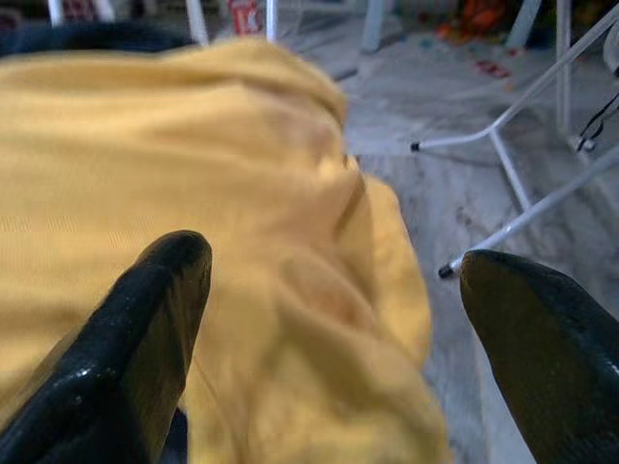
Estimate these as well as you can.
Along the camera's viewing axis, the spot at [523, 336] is 0.076 meters out.
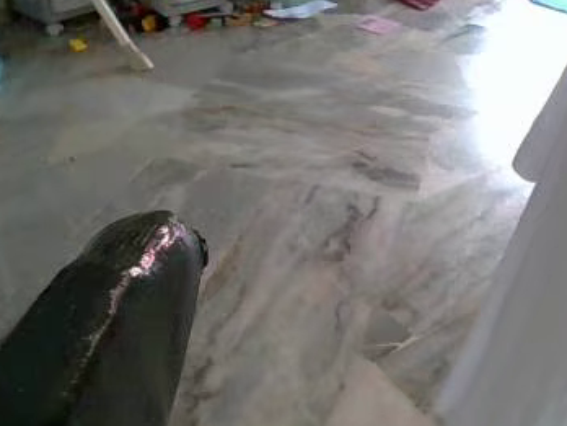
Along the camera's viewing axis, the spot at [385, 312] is 1.197 meters out.
